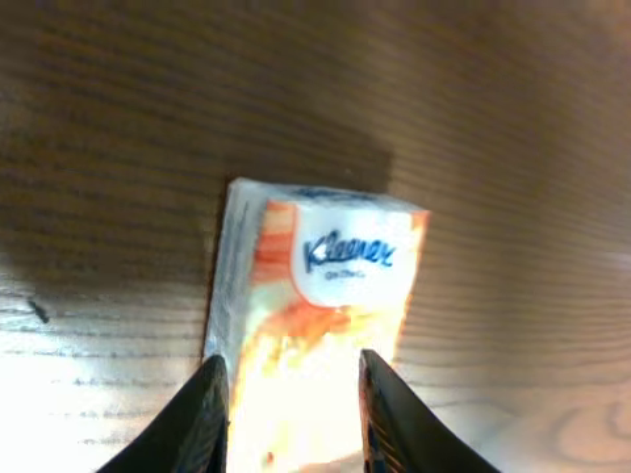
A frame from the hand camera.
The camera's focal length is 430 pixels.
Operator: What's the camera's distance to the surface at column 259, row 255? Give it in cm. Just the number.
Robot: 9.5
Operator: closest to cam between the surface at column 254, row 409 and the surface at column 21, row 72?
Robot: surface at column 21, row 72
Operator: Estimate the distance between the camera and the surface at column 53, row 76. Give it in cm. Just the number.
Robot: 8.3
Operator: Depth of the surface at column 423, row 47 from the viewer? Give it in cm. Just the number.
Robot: 13.2
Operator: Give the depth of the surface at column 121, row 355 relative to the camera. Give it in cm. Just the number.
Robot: 10.8
